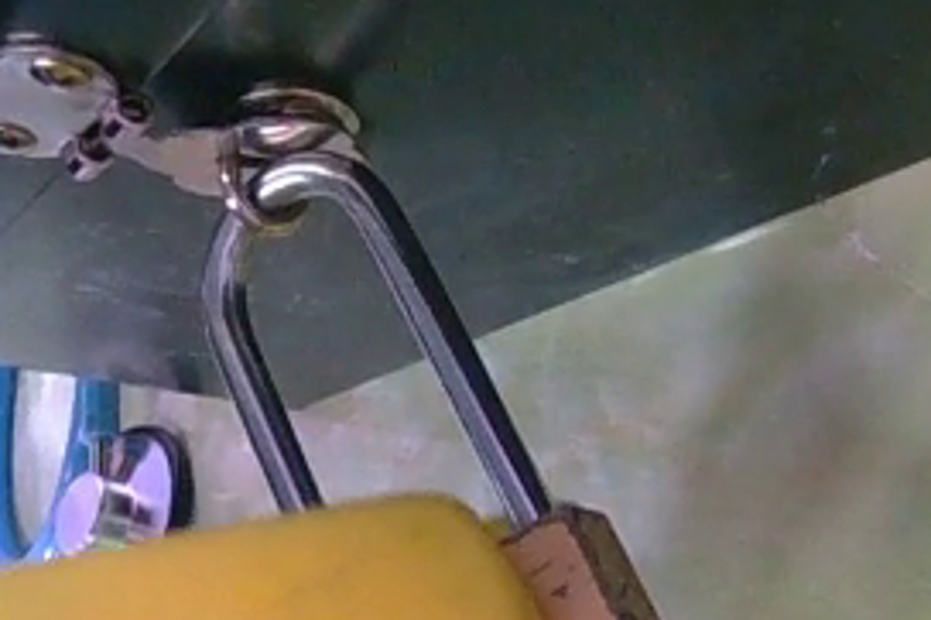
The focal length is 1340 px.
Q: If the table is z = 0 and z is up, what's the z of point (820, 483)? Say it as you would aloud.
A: Zero centimetres.
